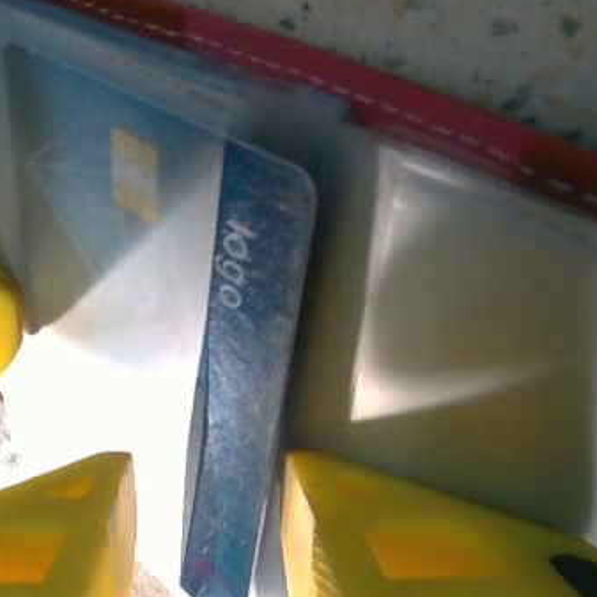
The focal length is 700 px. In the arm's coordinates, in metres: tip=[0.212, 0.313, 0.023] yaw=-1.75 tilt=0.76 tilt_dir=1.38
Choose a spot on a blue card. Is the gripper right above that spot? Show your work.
Blue card: pixel (248, 328)
Going straight down, the gripper lands at: (231, 467)
Gap right in the picture ≈ 0.003 m
Gap up in the picture ≈ 0.024 m
Picture right, in the arm's axes = (cos(yaw), sin(yaw)) = (cos(-1.75), sin(-1.75)) = (-0.178, -0.984)
Picture up, in the arm's axes = (-sin(yaw), cos(yaw)) = (0.984, -0.178)
Move = gap right * picture right + gap up * picture up = 0.003 * (-0.178, -0.984) + 0.024 * (0.984, -0.178) = (0.023, -0.007) m
Target = tip + move = (0.212, 0.313) + (0.023, -0.007) = (0.235, 0.306) m
Length of the move = sqrt(0.023^2 + (-0.007)^2) = 0.024 m
Lined up (within 0.02 m)? 0.024 >= 0.02, so no
